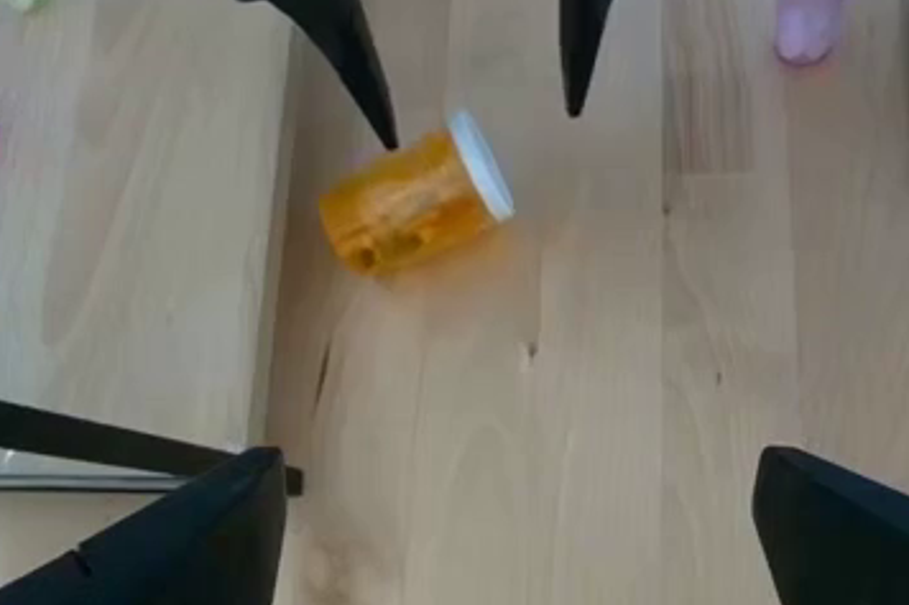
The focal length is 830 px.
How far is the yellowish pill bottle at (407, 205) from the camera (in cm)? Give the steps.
Real size ≈ 7.1 cm
Edge pixels: (333, 246), (495, 159)
Size in the image = √((495 - 333)² + (246 - 159)²) = 184 px
Depth = focal length · real size / size in the image = 830 · 7.1 / 184 = 32.0 cm
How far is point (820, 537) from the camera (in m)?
0.089
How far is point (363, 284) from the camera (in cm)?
35.3
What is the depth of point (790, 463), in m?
0.097
